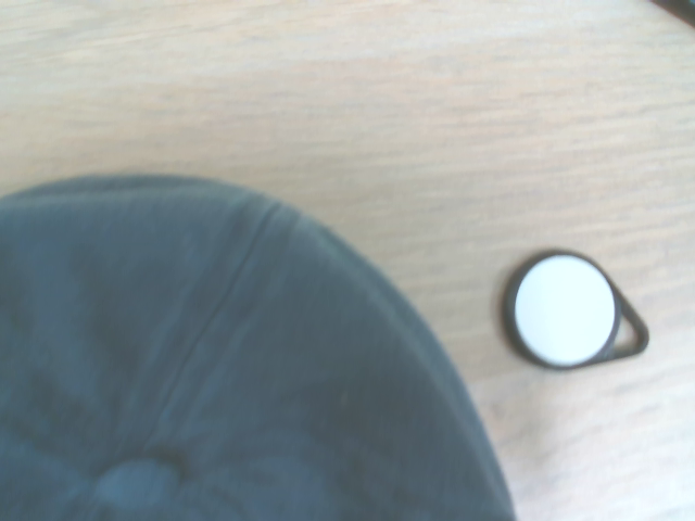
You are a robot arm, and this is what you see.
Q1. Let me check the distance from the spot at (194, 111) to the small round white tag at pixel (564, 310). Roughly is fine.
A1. ~12 centimetres

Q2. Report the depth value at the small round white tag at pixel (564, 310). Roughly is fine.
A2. ~19 centimetres

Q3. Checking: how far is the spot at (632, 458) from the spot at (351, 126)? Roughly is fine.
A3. ~13 centimetres

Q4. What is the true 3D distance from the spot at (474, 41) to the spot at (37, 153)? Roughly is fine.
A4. ~13 centimetres

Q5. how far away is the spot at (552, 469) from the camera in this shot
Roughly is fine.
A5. ~19 centimetres

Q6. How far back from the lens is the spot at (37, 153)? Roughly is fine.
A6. ~18 centimetres

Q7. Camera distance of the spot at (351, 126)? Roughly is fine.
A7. ~19 centimetres

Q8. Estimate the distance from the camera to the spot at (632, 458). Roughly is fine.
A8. ~19 centimetres

